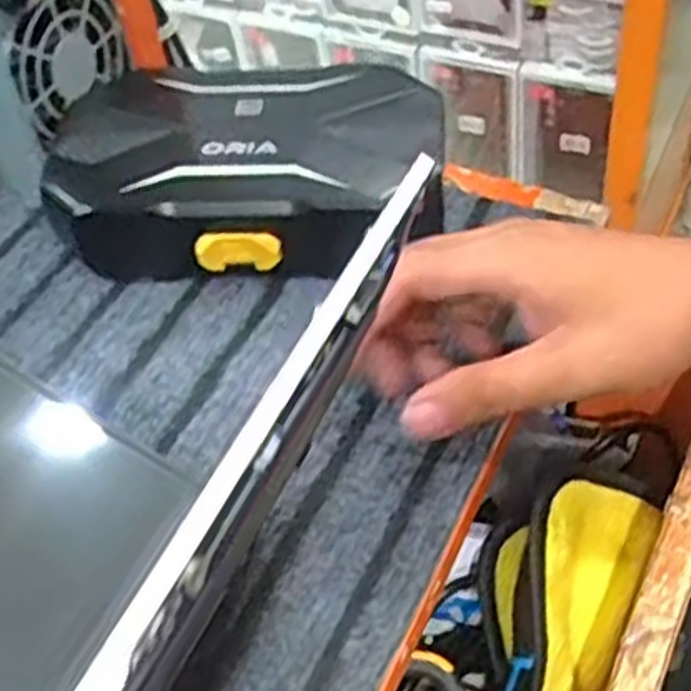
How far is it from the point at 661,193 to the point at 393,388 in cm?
134.7

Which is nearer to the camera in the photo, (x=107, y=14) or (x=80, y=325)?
(x=80, y=325)

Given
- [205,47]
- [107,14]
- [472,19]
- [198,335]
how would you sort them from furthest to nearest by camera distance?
[205,47], [472,19], [107,14], [198,335]

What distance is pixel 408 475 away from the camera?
397 mm

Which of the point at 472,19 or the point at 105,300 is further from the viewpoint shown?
the point at 472,19

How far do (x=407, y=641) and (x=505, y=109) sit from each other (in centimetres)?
80.3

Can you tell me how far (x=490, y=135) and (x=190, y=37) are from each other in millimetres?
367

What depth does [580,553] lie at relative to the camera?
0.421 m

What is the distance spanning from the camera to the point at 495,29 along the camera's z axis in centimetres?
99.8

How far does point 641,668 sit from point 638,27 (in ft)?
2.411

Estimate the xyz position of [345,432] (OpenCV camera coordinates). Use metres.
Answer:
(0.000, 0.036, 0.414)

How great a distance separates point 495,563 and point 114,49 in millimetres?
328

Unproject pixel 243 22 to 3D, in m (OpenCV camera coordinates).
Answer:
(-0.111, -0.358, 1.134)

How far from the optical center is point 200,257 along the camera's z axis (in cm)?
45.8

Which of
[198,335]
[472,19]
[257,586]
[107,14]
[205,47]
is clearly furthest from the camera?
[205,47]

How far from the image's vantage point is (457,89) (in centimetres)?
107.4

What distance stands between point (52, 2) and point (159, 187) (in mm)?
113

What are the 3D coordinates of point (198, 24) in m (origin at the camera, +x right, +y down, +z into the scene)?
(-0.164, -0.363, 1.161)

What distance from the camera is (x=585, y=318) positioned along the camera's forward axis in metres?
0.349

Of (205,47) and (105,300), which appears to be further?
(205,47)

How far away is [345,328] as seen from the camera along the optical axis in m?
0.190

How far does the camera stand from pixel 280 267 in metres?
0.471

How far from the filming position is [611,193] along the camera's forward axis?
1.059 m
